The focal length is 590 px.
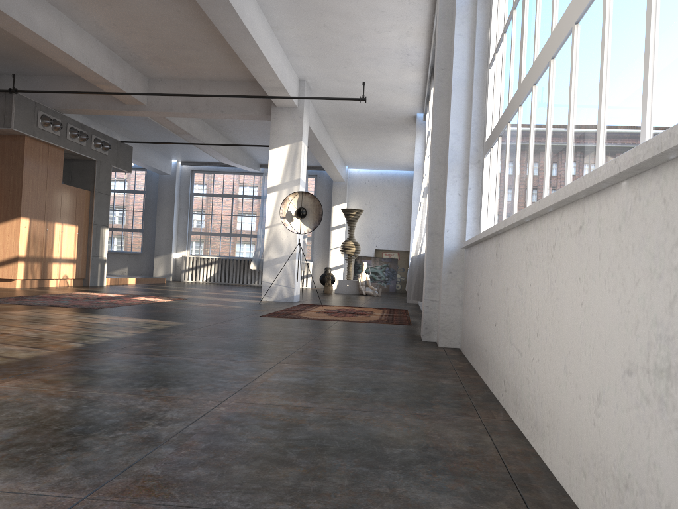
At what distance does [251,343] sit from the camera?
4495 mm

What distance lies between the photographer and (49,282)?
11.4m

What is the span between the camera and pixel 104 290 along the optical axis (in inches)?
438

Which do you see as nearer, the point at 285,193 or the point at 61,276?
the point at 285,193

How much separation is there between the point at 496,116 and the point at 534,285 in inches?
93.4

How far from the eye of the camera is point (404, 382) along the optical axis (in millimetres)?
3189

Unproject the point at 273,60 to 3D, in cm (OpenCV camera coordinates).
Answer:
(-131, -300, 852)

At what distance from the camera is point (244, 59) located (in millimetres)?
8189

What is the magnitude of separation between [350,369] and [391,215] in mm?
15915

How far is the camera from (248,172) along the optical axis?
19.6m

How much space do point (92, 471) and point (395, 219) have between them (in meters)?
17.8

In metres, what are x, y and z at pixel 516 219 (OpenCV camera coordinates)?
(0.62, -0.19, 2.39)

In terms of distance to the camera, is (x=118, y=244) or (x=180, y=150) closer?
(x=180, y=150)

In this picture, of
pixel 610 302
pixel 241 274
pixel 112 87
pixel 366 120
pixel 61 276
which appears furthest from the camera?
pixel 241 274

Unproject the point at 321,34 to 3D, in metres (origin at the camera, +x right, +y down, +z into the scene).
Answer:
(-0.61, -3.34, 8.42)

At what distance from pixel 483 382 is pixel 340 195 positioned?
16.0m

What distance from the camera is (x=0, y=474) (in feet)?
5.11

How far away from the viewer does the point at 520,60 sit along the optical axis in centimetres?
332

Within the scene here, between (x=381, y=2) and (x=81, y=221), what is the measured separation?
8.28 metres

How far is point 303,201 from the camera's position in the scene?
1002cm

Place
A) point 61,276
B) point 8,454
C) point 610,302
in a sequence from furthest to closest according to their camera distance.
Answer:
1. point 61,276
2. point 8,454
3. point 610,302

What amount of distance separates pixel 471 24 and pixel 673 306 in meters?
4.41

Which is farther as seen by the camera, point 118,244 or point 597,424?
point 118,244
